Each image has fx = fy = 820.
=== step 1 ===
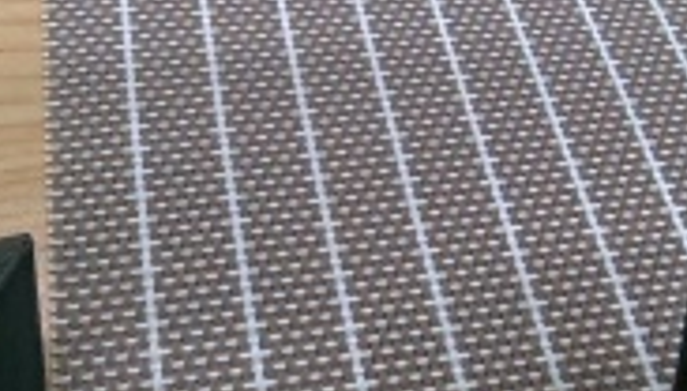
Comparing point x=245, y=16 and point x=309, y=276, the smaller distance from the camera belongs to point x=309, y=276.
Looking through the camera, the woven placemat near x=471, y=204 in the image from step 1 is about 12 centimeters away.
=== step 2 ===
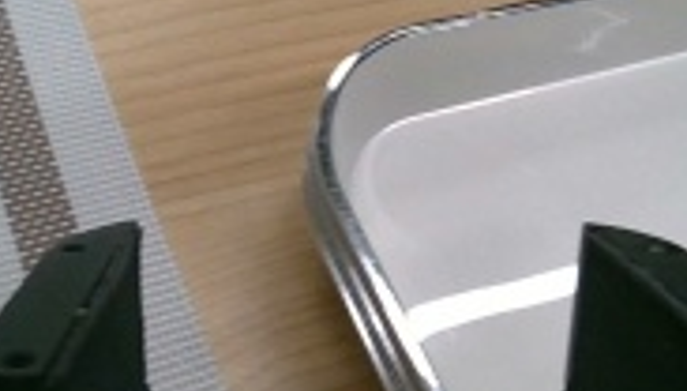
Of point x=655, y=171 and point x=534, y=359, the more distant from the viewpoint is point x=655, y=171.
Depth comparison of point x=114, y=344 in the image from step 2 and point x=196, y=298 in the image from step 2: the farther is point x=196, y=298 in the image from step 2.
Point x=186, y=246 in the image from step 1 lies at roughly 11 centimeters from the camera.
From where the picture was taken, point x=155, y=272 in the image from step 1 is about 11 centimeters away.
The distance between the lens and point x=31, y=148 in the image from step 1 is 12 centimeters.
